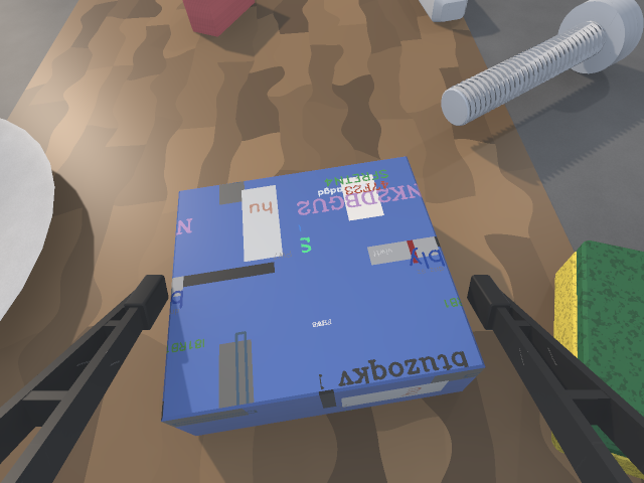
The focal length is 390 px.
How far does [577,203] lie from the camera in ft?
0.60

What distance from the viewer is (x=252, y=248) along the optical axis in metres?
0.14

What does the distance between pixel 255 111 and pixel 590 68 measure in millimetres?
197

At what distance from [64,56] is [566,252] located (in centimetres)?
34.1

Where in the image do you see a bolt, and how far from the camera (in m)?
(590, 40), 0.210 m

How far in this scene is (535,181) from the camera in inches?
7.56

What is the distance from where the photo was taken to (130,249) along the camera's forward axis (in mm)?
186

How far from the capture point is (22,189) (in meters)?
0.19

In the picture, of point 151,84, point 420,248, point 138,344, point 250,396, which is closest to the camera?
point 250,396

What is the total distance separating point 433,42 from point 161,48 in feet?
0.62

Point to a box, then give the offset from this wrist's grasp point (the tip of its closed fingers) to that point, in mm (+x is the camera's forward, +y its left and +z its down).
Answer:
(310, 300), offset (-9, 3, 3)

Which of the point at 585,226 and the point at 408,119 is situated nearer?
the point at 585,226

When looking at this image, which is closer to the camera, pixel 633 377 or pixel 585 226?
pixel 633 377

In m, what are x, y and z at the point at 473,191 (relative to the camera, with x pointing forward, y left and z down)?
(0.191, -0.074, -0.024)

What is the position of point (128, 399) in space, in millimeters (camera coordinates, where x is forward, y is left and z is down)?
(148, 73, 59)

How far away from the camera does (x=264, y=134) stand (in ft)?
0.73

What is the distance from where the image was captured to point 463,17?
277 mm

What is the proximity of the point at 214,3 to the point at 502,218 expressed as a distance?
237mm

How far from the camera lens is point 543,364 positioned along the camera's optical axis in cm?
10.0
